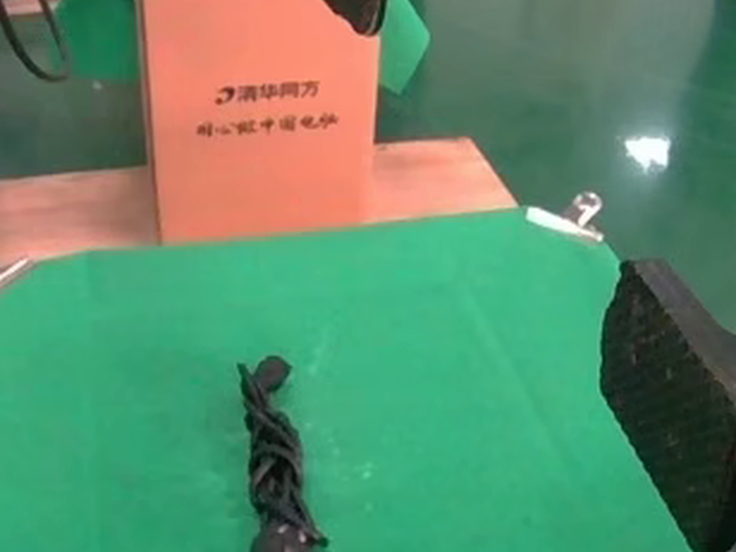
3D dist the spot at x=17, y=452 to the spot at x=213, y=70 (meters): 0.944
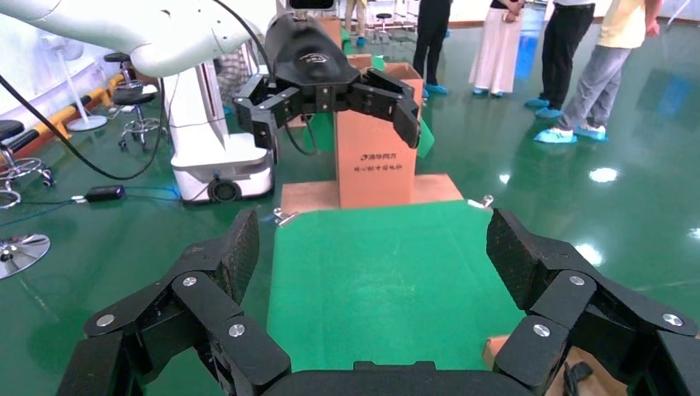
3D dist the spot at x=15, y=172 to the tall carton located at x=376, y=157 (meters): 2.342
